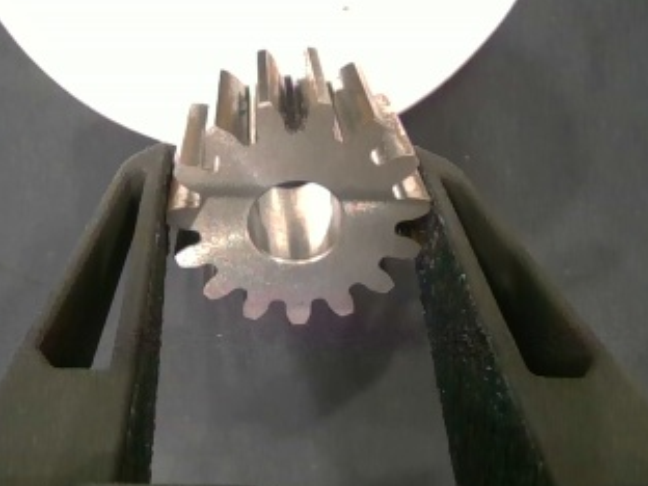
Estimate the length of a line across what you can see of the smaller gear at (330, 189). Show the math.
True size ≈ 4.0 cm
Endpoints: (174, 169), (428, 203)
Size in the image = √((428 − 174)² + (203 − 169)²) = 256 px
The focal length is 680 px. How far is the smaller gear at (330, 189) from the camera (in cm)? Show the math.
Depth = focal length × true size ÷ size in the image = 680 × 4.0 ÷ 256 = 10.6 cm
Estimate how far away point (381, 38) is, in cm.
16.4
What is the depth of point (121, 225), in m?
0.101
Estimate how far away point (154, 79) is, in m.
0.169
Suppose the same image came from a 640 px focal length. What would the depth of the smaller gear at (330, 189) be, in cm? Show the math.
Depth = focal length × true size ÷ size in the image = 640 × 4.0 ÷ 256 = 10.0 cm
